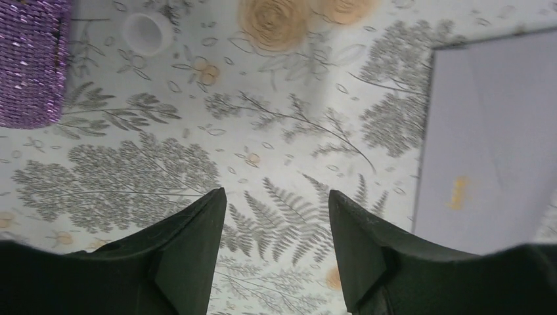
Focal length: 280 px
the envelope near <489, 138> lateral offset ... right 15.2cm
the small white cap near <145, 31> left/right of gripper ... left
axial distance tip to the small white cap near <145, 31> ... 7.7cm
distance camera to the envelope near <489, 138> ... 20.0cm
